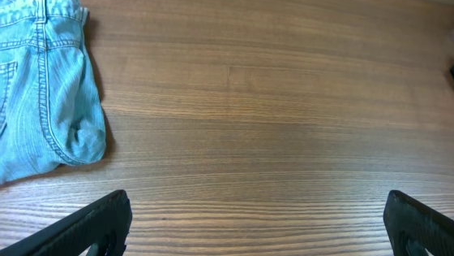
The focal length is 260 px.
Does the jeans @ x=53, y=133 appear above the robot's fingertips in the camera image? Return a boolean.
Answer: true
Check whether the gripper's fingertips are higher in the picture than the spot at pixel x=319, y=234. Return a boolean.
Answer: true
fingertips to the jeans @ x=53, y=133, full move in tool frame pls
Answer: left 22.9 centimeters, then down 7.8 centimeters, then forward 17.6 centimeters
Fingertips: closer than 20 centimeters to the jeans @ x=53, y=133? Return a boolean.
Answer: false
